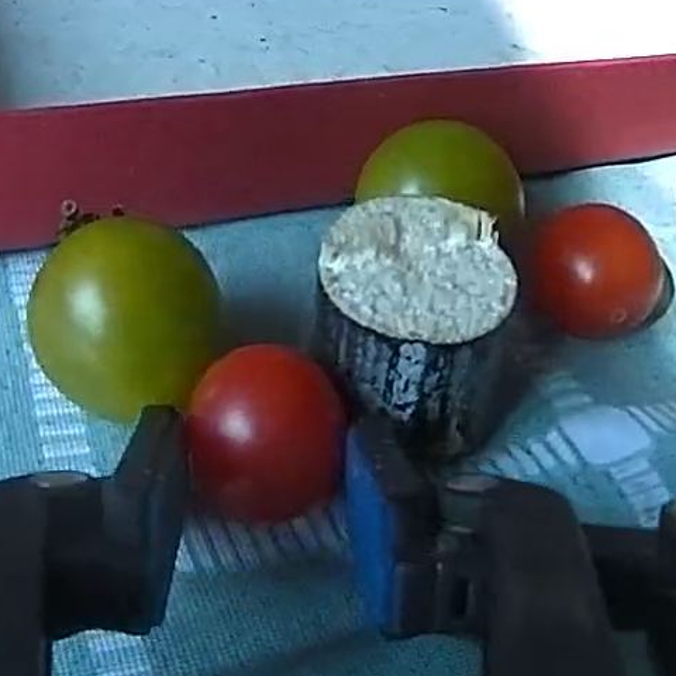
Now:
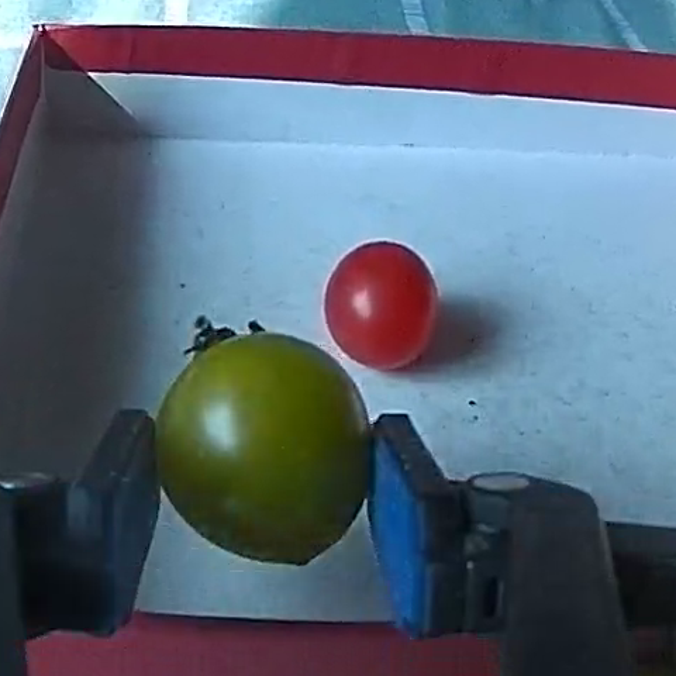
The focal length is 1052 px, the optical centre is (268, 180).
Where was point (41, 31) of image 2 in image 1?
out of view
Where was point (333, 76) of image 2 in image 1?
out of view
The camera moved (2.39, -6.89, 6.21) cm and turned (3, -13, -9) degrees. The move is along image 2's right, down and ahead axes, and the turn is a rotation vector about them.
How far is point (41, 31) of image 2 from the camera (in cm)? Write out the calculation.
Same point in image 1: out of view, so can't triangulate
Estimated depth ≈ 29.4 cm
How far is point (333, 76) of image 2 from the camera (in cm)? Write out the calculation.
Same point in image 1: out of view, so can't triangulate
Estimated depth ≈ 30.6 cm
